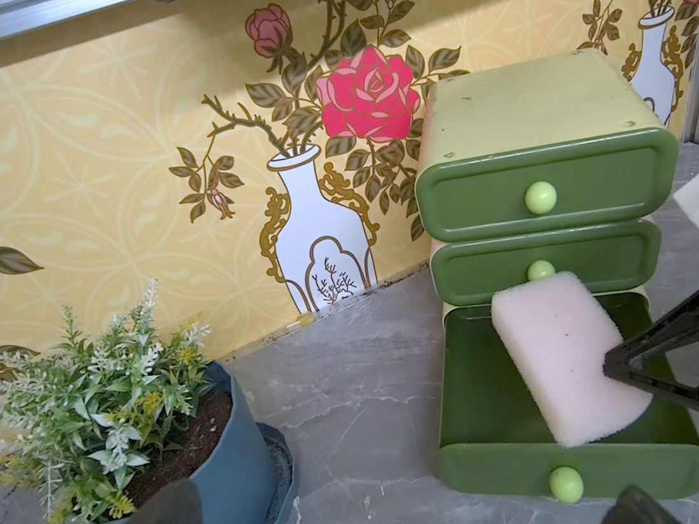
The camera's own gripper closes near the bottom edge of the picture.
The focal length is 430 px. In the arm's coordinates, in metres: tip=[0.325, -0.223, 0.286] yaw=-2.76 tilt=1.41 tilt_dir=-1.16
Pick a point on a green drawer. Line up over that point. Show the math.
Green drawer: at (609, 254)
Going straight down, the gripper lands: below the image
Offset right in the image: about 0.156 m
Offset up in the image: about 0.246 m
Image right, in the arm's axes = (cos(yaw), sin(yaw)) = (cos(-2.76), sin(-2.76)) = (-0.928, -0.372)
Image up, in the arm's axes = (-sin(yaw), cos(yaw)) = (0.372, -0.928)
Move = offset right * image right + offset up * image up = 0.156 * (-0.928, -0.372) + 0.246 * (0.372, -0.928) = (-0.053, -0.286) m
Goal = tip + move = (0.325, -0.223) + (-0.053, -0.286) = (0.272, -0.509) m
Distance to move = sqrt((-0.053)^2 + (-0.286)^2) = 0.291 m
Lined up before moving (within 0.02 m)? 0.291 >= 0.02, so no
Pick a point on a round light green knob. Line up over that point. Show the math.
Round light green knob: at (541, 193)
Going straight down, the gripper lands: below the image
Offset right in the image: about 0.100 m
Offset up in the image: about 0.247 m
Image right, in the arm's axes = (cos(yaw), sin(yaw)) = (cos(-2.76), sin(-2.76)) = (-0.928, -0.372)
Image up, in the arm's axes = (-sin(yaw), cos(yaw)) = (0.372, -0.928)
Move = offset right * image right + offset up * image up = 0.100 * (-0.928, -0.372) + 0.247 * (0.372, -0.928) = (-0.001, -0.266) m
Goal = tip + move = (0.325, -0.223) + (-0.001, -0.266) = (0.324, -0.489) m
Distance to move = sqrt((-0.001)^2 + (-0.266)^2) = 0.266 m
Lined up before moving (within 0.02 m)? 0.266 >= 0.02, so no
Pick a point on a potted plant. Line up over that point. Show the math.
Potted plant: at (122, 412)
Going straight down, the gripper lands: below the image
Offset right in the image: about -0.203 m
Offset up in the image: about 0.127 m
Image right, in the arm's axes = (cos(yaw), sin(yaw)) = (cos(-2.76), sin(-2.76)) = (-0.928, -0.372)
Image up, in the arm's axes = (-sin(yaw), cos(yaw)) = (0.372, -0.928)
Move = offset right * image right + offset up * image up = -0.203 * (-0.928, -0.372) + 0.127 * (0.372, -0.928) = (0.236, -0.042) m
Goal = tip + move = (0.325, -0.223) + (0.236, -0.042) = (0.561, -0.265) m
Distance to move = sqrt(0.236^2 + (-0.042)^2) = 0.240 m
Lined up before moving (within 0.02 m)? 0.240 >= 0.02, so no
